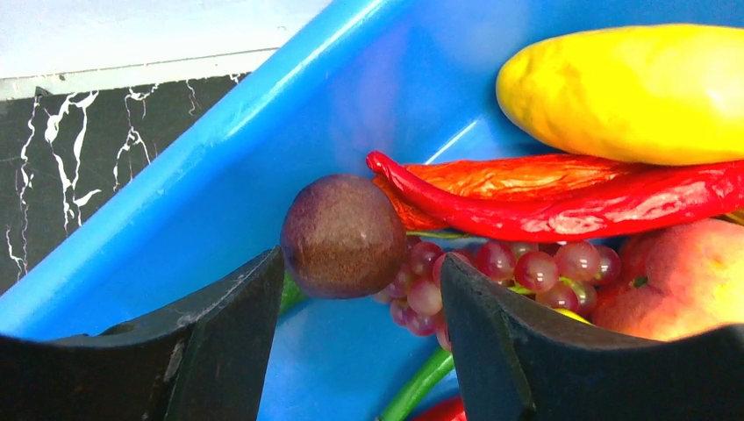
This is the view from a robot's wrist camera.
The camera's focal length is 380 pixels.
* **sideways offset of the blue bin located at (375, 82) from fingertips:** 0.6 cm right
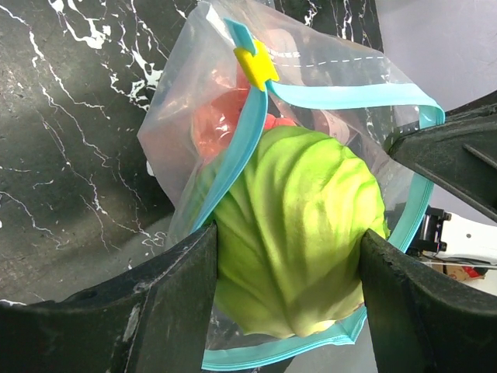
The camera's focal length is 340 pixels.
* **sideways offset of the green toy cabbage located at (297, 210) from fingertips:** 0.4 cm right
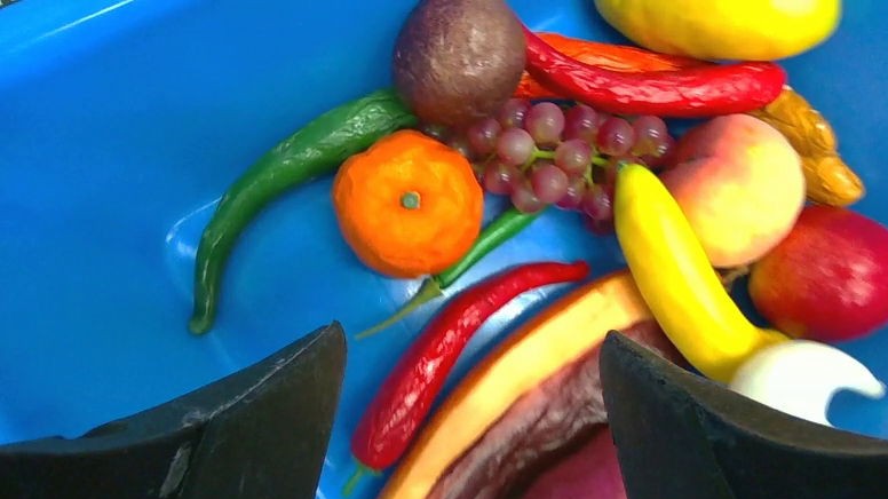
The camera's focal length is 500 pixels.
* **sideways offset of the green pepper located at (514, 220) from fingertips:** 2.2 cm right
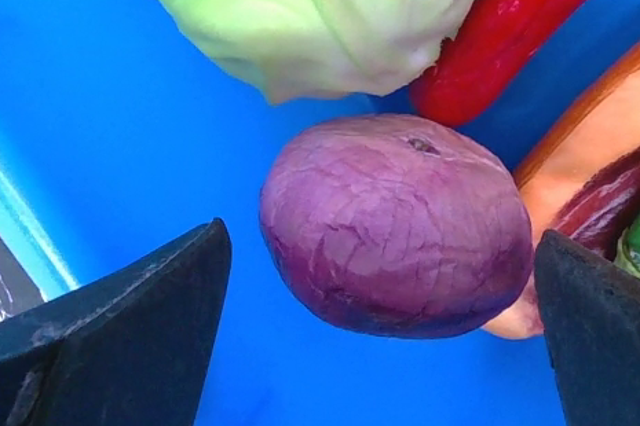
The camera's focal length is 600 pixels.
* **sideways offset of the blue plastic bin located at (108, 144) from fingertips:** 6.5 cm left
